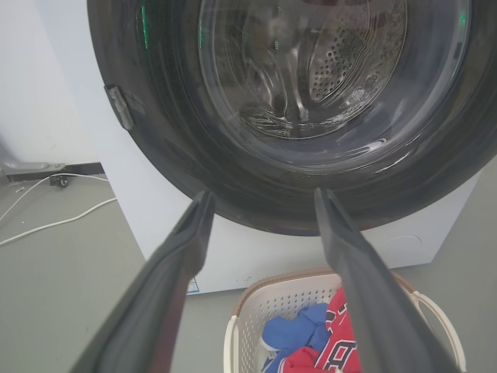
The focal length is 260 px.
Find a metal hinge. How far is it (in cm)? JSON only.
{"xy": [120, 106], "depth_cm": 26.2}
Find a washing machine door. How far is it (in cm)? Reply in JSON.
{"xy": [175, 129], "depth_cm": 30.0}
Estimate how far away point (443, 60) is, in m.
0.32
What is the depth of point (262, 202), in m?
0.37
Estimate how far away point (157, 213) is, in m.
0.40
